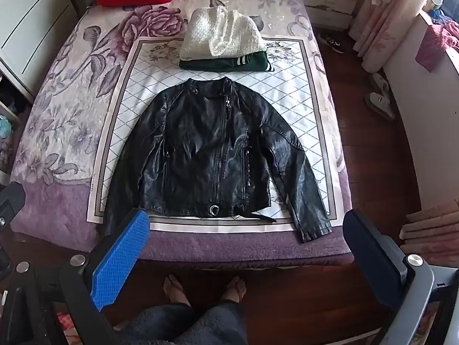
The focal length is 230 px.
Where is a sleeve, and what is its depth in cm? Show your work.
Pixel: (290, 169)
Edge pixels: (270, 173), (307, 158)
Size in pixels = sqrt((307 - 270)^2 + (173 - 158)^2) = 40 px
True size ≈ 12.8 cm
Distance = focal length * true size / size in pixels = 230 * 12.8 / 40 = 73.6 cm
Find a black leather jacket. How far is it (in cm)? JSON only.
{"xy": [199, 147], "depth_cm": 71.3}
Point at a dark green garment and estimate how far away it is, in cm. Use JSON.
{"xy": [255, 61], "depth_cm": 83.2}
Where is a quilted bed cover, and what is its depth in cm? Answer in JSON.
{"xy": [60, 166], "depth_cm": 67.9}
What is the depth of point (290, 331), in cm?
83.2
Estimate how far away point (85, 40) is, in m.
0.96
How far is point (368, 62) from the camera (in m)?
1.45
